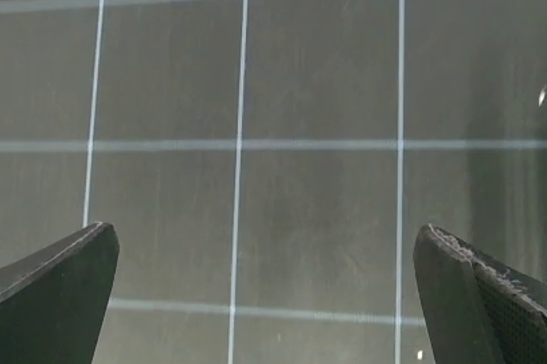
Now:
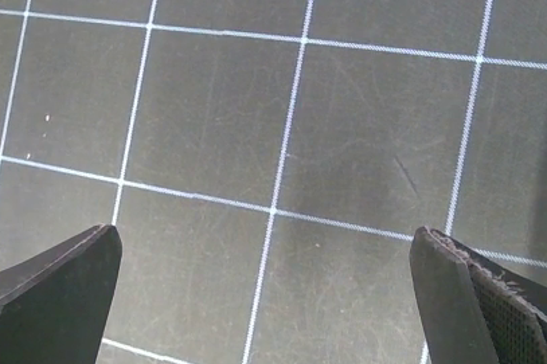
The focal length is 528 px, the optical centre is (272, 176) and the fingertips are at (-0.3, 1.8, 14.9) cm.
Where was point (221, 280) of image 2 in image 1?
out of view
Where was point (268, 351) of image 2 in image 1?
out of view
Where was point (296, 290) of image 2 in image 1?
out of view
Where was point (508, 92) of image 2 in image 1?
[431, 171]
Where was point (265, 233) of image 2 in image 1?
[228, 332]
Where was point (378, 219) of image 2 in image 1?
[332, 303]
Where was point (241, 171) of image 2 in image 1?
[197, 274]
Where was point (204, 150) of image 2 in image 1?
[158, 258]
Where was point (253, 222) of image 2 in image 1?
[215, 324]
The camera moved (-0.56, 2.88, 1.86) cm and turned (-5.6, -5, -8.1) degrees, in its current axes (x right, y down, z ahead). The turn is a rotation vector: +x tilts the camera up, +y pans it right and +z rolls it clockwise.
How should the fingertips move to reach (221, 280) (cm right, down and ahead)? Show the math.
Same point in image 1: out of view, so can't triangulate
Depth by eye ≈ 33.5 cm
Right of the camera = (x − centre x) × depth ÷ focal length = (221 − 272) × 33.5 ÷ 528 = -3.2 cm
Down from the camera = (y − centre y) × depth ÷ focal length = (280 − 176) × 33.5 ÷ 528 = 6.6 cm
Offset = (right, down, depth) − fingertips = (-3.2, 6.6, 33.5) − (-0.3, 1.8, 14.9) = (-2.9, 4.8, 18.6) cm
If I closed now, would that point be between the fingertips? no
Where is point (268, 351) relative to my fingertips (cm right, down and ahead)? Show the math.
Same point in image 1: out of view, so can't triangulate
Depth by eye ≈ 32.5 cm
Right of the camera = (x − centre x) × depth ÷ focal length = (268 − 272) × 32.5 ÷ 528 = -0.2 cm
Down from the camera = (y − centre y) × depth ÷ focal length = (351 − 176) × 32.5 ÷ 528 = 10.8 cm
Offset = (right, down, depth) − fingertips = (-0.2, 10.8, 32.5) − (-0.3, 1.8, 14.9) = (0.1, 9.0, 17.6) cm
If I closed now, would that point be between the fingertips? no
